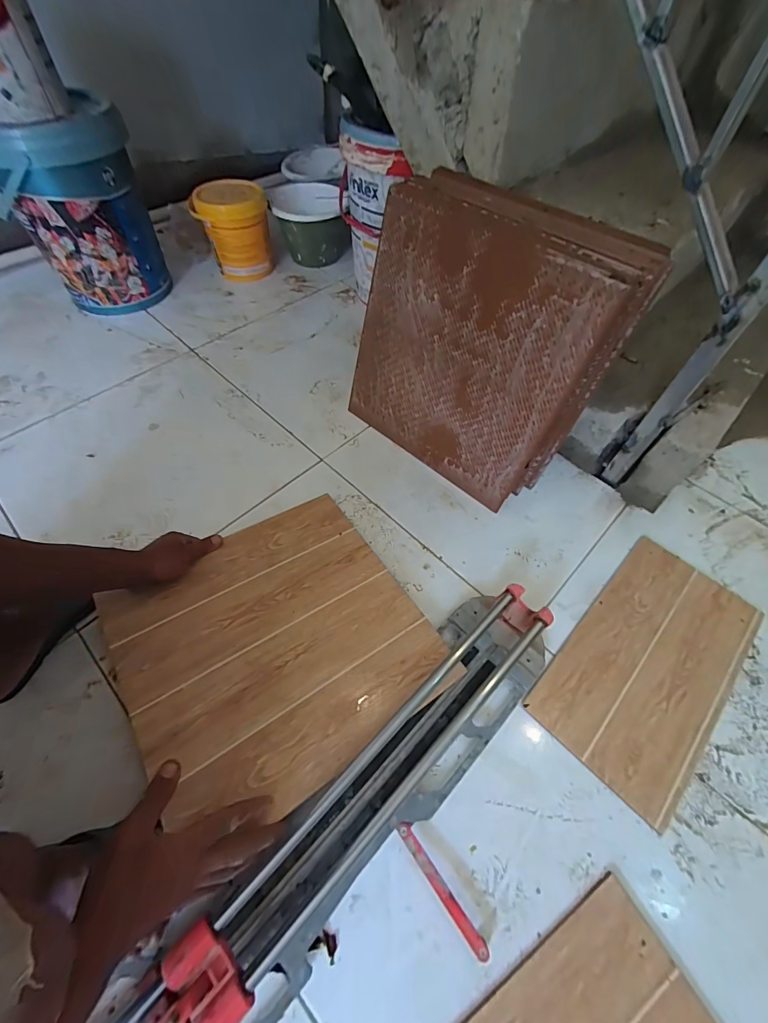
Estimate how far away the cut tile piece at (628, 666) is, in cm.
61.5
